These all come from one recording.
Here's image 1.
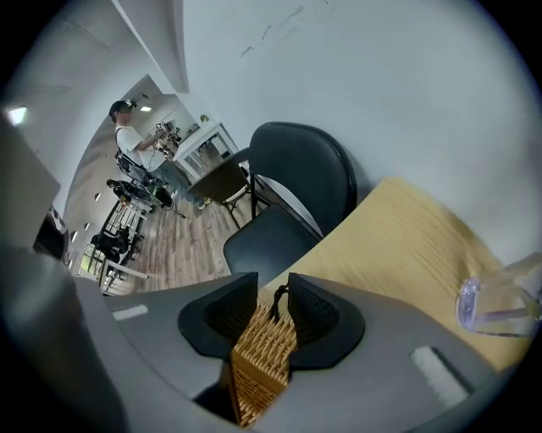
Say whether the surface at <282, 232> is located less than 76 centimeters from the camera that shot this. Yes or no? yes
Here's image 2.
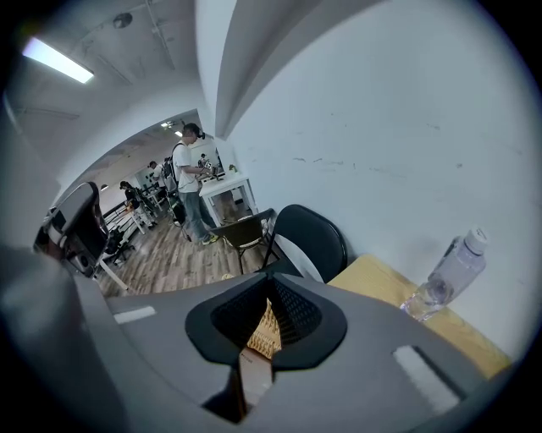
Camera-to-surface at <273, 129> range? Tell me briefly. That's 53.4 centimeters.
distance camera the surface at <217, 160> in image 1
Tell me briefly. I'd say 231.5 centimeters.
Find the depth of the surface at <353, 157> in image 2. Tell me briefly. Depth: 26.6 centimeters.
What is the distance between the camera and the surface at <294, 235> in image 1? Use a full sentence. The camera is 52.3 centimeters from the surface at <294, 235> in image 1.
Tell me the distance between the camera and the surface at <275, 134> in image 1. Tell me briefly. About 29.7 centimeters.
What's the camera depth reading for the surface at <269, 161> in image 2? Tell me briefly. Approximately 72.4 centimeters.
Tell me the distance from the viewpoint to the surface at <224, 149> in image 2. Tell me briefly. That's 212.6 centimeters.
